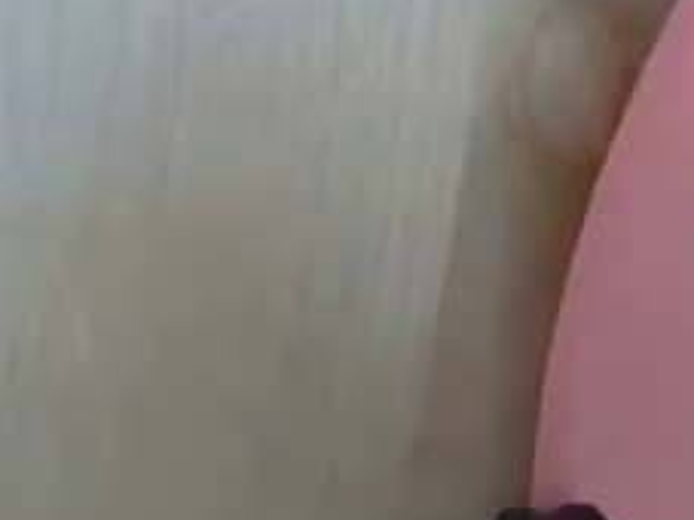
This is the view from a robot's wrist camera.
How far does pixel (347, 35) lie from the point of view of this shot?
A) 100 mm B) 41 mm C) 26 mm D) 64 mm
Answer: A)
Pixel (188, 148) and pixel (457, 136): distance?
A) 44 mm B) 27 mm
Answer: B)
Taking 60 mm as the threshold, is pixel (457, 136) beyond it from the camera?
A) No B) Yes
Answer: B)
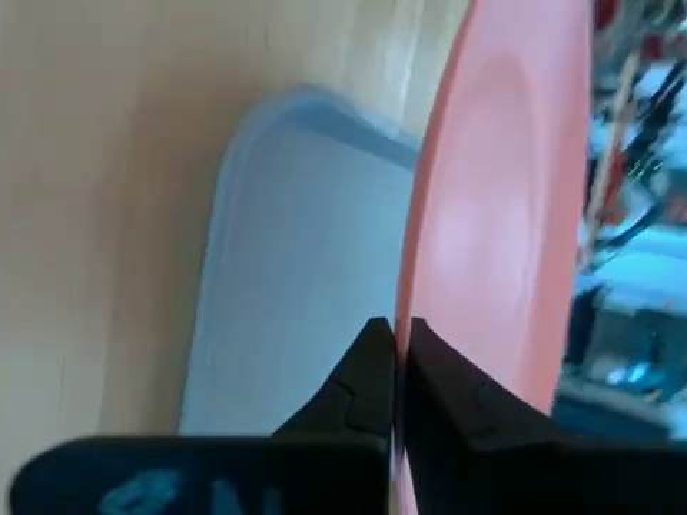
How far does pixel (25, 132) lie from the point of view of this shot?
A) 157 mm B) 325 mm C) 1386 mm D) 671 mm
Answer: A)
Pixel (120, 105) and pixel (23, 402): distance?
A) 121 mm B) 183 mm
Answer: A)
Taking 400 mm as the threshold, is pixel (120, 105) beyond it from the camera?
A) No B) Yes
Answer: A)
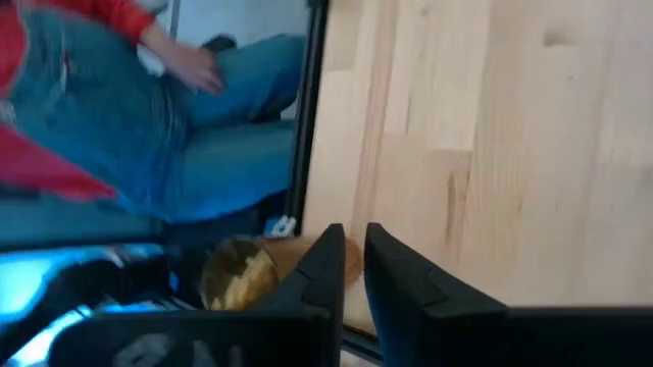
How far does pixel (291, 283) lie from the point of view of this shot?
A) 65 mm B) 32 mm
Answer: A)
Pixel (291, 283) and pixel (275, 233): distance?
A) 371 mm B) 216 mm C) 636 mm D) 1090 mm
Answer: A)
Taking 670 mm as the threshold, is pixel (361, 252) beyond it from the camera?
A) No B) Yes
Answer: A)
